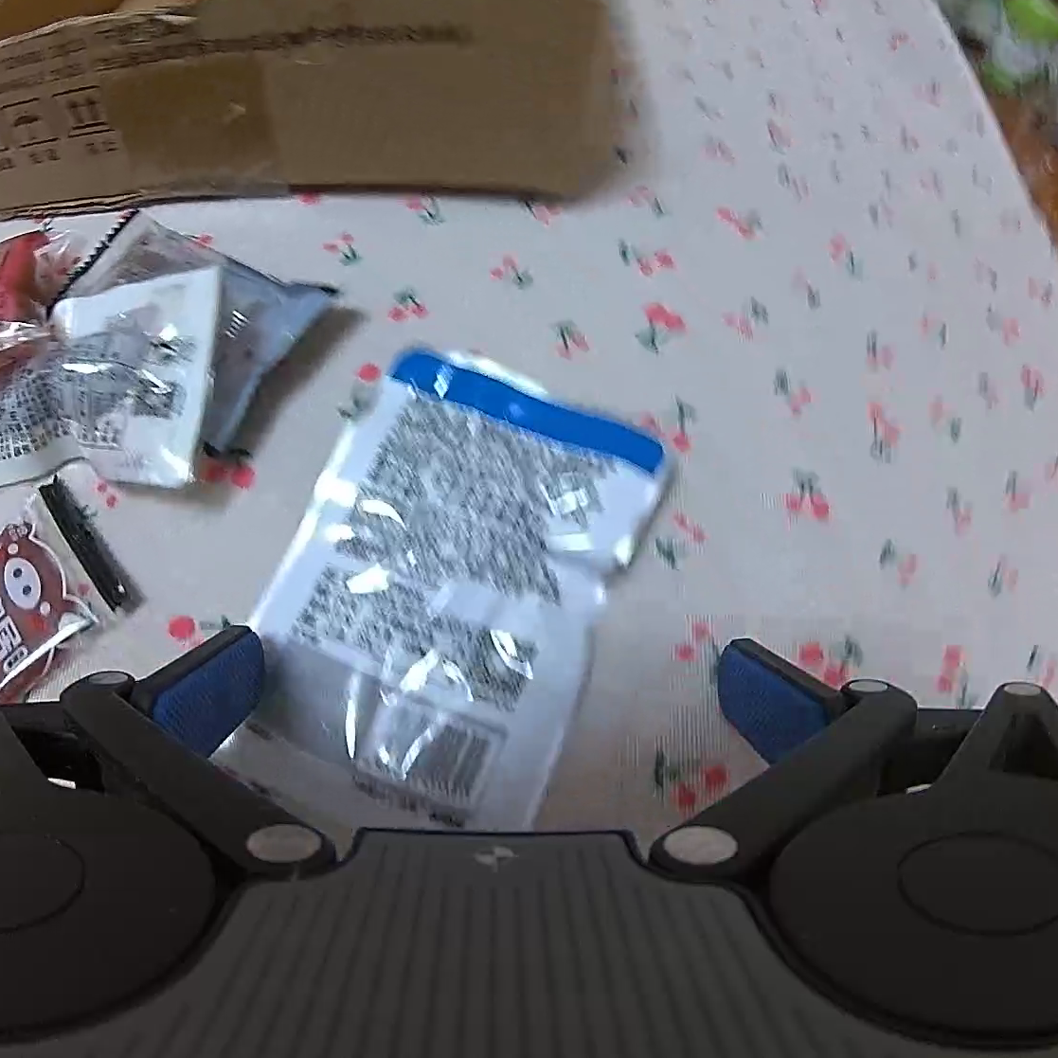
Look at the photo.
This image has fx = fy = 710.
Question: Pulling the cardboard box near (292,102) to centre it in the picture: is the trailing edge its right or left side? Return JSON.
Answer: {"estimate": "left"}

Question: If I pad the canvas so the cardboard box near (292,102) ends up centred, which side needs no padding, right or left? Return JSON.
Answer: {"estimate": "right"}

